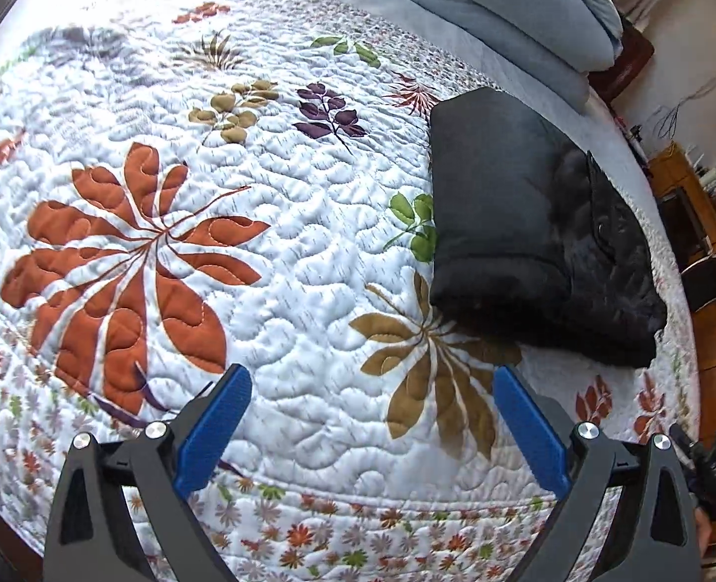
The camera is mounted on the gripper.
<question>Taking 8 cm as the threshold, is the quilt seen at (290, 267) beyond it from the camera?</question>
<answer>yes</answer>
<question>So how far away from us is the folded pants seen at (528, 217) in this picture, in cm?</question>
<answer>about 17 cm</answer>
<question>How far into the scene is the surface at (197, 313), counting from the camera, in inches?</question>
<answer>about 6 in</answer>
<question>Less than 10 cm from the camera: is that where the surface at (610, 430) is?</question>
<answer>no</answer>
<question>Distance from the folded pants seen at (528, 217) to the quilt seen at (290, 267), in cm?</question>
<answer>about 15 cm</answer>
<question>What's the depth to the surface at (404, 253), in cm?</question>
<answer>about 20 cm</answer>
